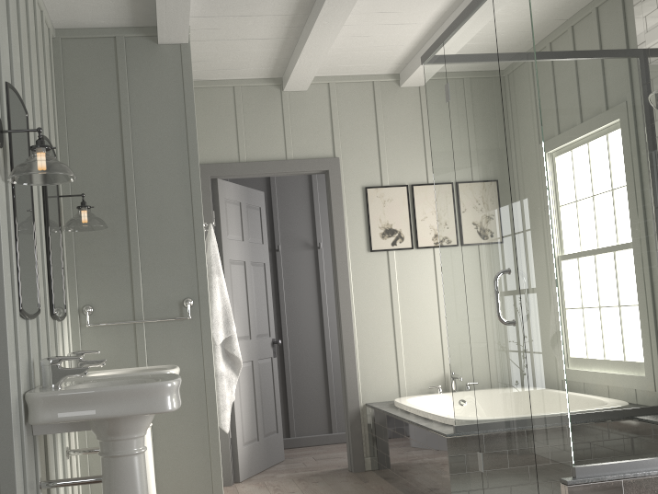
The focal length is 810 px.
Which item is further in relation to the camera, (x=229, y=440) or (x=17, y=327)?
(x=229, y=440)

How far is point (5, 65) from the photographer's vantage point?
3.00 metres

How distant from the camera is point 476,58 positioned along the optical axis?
3497mm

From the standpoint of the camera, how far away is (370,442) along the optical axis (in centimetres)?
557

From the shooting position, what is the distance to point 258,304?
19.9ft

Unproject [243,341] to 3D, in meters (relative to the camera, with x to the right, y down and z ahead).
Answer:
(-0.61, 0.67, 5.74)

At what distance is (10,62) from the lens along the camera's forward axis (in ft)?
10.2

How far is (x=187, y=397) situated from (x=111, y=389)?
165cm

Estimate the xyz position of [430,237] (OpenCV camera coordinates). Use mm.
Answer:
(721, -63, 5838)

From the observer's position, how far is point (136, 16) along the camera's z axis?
4.40 metres

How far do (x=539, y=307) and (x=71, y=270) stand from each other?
2.55 meters

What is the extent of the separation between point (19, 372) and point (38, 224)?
0.92m

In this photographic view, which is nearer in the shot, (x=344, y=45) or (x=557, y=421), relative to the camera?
(x=557, y=421)

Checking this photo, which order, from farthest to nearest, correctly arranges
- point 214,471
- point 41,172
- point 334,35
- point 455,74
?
1. point 334,35
2. point 214,471
3. point 455,74
4. point 41,172

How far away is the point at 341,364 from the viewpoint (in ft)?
18.6

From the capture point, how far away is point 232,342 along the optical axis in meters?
4.65

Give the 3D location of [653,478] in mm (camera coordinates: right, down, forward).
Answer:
(1125, 805, 2850)

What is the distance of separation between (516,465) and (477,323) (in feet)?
2.14

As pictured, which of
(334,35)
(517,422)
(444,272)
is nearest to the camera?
(517,422)

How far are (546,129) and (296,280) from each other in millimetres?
4206

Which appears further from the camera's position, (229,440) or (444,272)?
(229,440)

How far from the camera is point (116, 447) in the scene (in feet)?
9.75

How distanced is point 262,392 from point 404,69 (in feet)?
8.34
